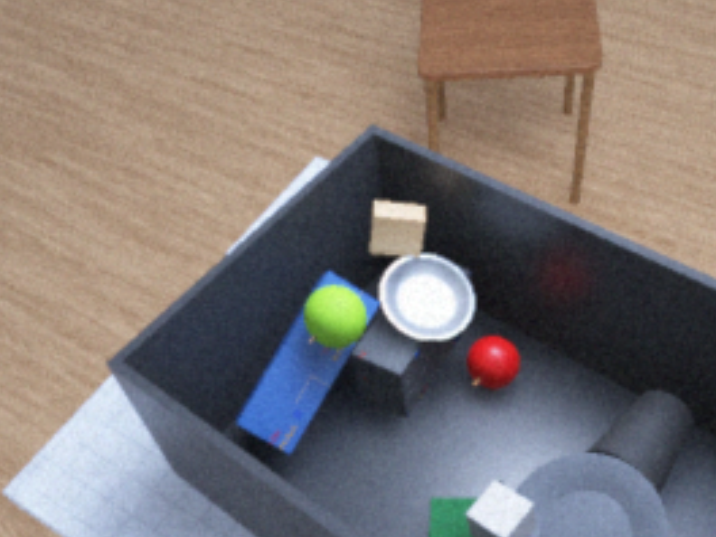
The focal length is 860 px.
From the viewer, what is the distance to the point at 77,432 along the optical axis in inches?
40.16

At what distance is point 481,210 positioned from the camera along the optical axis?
0.931 meters

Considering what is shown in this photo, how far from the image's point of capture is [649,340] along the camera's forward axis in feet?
2.893

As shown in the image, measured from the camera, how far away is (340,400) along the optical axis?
1.001 metres

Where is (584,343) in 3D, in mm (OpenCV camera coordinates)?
(256, 86, 961)

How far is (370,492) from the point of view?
0.917m

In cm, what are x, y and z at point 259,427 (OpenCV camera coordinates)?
(-10.5, 17.0, 90.1)

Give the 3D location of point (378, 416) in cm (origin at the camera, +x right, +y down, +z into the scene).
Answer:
(2.4, 17.3, 98.0)

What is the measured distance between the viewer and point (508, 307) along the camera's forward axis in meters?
1.018

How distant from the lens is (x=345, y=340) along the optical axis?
0.868m

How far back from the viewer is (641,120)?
2593mm

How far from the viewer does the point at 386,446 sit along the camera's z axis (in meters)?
0.952
